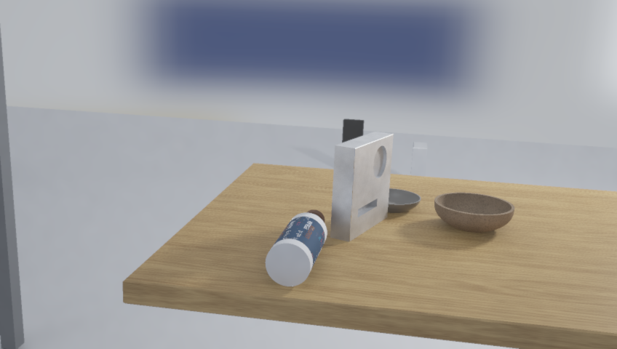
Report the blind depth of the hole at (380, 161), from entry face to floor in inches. 0.2
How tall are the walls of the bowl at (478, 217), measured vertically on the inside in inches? 1.3
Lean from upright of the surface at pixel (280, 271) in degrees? 0
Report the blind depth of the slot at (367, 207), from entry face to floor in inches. 0.4
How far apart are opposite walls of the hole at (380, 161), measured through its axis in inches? 1.9
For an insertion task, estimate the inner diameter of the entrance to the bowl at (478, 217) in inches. 4.3
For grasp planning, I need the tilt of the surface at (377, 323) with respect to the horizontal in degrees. 90
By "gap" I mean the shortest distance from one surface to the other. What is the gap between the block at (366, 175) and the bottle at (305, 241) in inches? 0.4
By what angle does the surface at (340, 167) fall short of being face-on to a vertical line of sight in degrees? 90
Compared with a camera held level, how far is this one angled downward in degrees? 14
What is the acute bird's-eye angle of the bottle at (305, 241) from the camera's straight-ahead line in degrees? 10
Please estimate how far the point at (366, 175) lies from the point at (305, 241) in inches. 7.7
